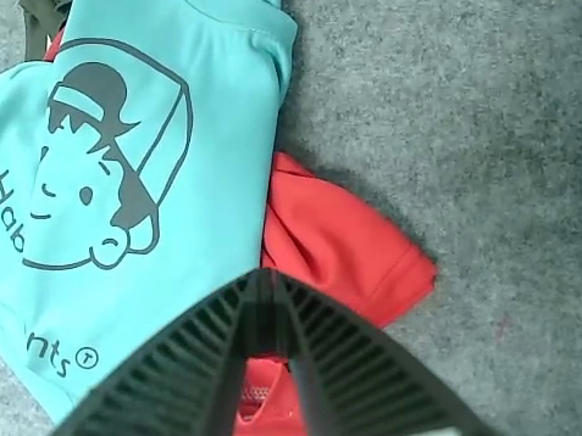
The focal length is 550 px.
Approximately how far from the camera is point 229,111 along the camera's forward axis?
285mm

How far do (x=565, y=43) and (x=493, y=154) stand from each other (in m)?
0.071

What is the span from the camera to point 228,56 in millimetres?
298

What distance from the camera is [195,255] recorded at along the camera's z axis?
0.883 ft

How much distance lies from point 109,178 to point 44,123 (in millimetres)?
60

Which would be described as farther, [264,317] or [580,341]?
[580,341]

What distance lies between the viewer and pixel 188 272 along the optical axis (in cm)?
27.0

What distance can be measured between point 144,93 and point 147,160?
0.142 feet

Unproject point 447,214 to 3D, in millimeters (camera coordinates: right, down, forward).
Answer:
(82, -2, 289)

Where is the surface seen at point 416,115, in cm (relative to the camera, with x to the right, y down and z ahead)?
(6.9, -5.7, 29.9)

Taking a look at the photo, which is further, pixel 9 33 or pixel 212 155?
pixel 9 33

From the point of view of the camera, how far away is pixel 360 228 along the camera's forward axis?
27.1cm

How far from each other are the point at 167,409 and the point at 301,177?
7.58 inches

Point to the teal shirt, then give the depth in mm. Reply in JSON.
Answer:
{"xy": [125, 139], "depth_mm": 295}

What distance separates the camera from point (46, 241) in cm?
29.7

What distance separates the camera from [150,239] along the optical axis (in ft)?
0.918

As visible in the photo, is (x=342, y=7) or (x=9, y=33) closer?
(x=342, y=7)

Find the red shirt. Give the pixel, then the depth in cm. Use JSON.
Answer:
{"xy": [338, 250], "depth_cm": 26.6}

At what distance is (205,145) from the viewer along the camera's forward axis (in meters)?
0.278
